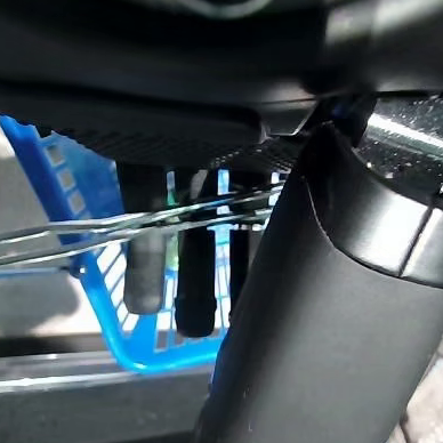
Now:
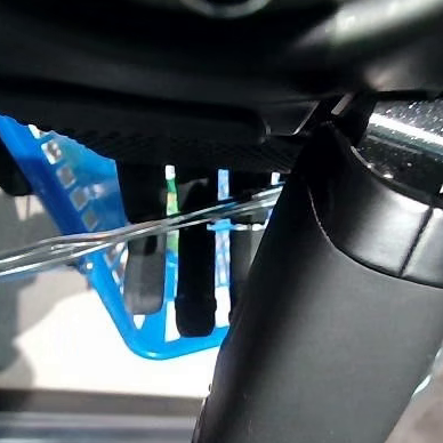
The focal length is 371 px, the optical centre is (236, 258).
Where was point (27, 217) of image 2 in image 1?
hidden
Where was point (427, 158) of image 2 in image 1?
on the gripper
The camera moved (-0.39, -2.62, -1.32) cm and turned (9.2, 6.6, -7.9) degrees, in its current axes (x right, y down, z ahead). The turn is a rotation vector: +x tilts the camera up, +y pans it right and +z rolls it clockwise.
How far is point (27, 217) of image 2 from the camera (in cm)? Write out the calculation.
In image 1: hidden, so can't triangulate
Depth by eye ≈ 60.9 cm
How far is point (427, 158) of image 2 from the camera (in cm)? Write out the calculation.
In image 1: it moves with the camera, so can't triangulate
Depth by eye ≈ 5.9 cm
